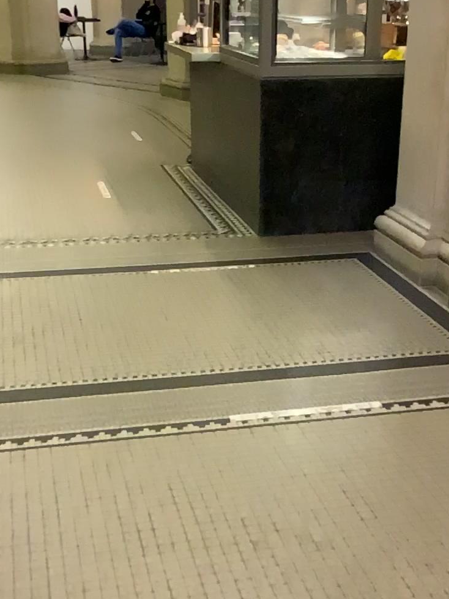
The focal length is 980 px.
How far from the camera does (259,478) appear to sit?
3107mm

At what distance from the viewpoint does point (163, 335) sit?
435 cm

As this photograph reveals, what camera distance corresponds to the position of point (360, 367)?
3990 millimetres

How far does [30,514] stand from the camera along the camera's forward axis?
9.48ft

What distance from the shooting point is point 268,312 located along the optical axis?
4.67 meters

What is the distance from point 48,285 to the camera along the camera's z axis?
502cm

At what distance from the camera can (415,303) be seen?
4818 mm

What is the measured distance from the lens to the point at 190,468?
3.17 metres

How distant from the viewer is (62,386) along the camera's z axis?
12.5ft
